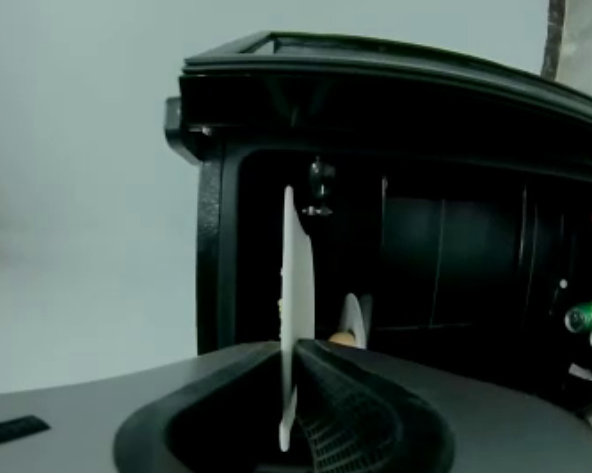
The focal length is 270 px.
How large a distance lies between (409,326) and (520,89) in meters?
0.50

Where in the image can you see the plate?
(287, 276)

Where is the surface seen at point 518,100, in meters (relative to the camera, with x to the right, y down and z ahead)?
(0.160, -0.094, 0.144)

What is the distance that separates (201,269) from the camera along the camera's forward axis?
212 millimetres

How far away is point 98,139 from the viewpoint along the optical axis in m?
0.76

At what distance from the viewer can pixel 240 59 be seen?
138 millimetres

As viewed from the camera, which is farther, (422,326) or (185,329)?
(185,329)

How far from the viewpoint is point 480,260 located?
1.657 feet

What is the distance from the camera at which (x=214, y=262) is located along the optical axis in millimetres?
211

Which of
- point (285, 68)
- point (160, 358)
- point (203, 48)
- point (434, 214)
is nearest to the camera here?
point (285, 68)

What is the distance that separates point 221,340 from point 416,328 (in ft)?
1.52

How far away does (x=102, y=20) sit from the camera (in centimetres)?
55.1

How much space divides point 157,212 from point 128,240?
0.696 ft

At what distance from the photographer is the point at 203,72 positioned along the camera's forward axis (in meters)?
0.14

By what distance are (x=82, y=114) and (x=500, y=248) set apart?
4.134 ft

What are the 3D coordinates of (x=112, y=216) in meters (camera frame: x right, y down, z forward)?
(-0.711, -0.068, 0.925)

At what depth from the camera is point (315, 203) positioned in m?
0.26

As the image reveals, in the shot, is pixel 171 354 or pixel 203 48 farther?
pixel 171 354
